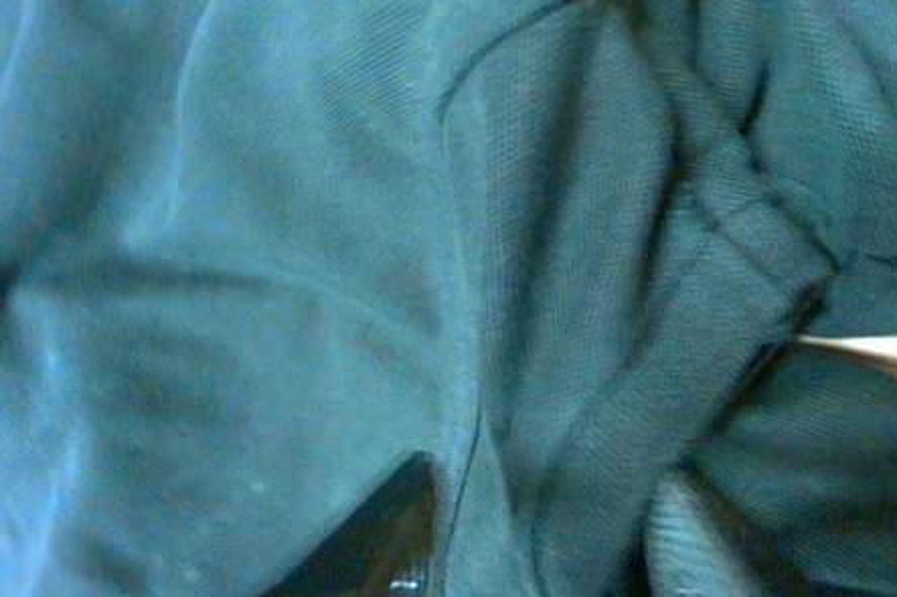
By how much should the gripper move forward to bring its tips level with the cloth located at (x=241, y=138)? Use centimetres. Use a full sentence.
The fingertips would come level with the cloth located at (x=241, y=138) after a forward move of 8.2 centimetres.
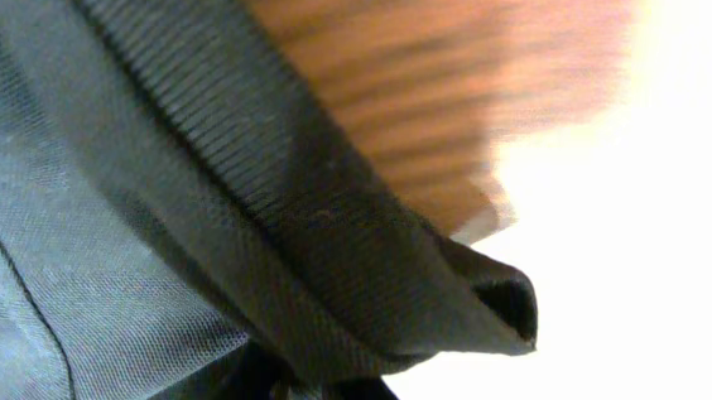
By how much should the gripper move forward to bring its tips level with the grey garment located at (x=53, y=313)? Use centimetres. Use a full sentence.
The fingertips would come level with the grey garment located at (x=53, y=313) after a forward move of 1.0 centimetres.
